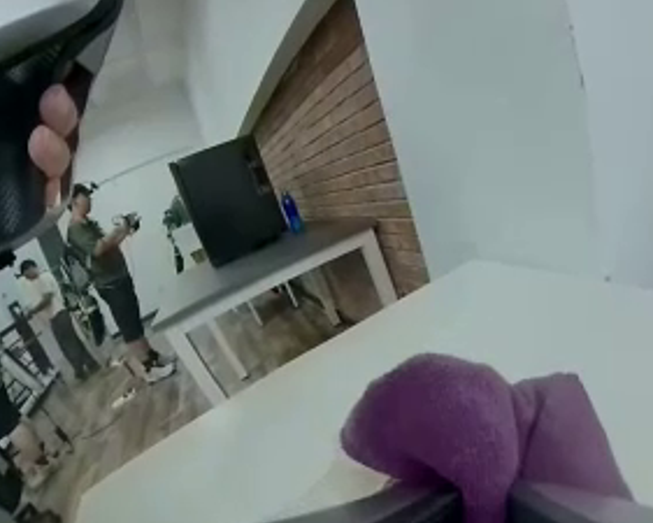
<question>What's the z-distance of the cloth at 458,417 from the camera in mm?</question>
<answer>It's 92mm away.</answer>
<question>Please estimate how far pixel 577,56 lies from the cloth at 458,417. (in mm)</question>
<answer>They're about 339mm apart.</answer>
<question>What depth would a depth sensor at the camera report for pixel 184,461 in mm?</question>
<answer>It's 332mm away.</answer>
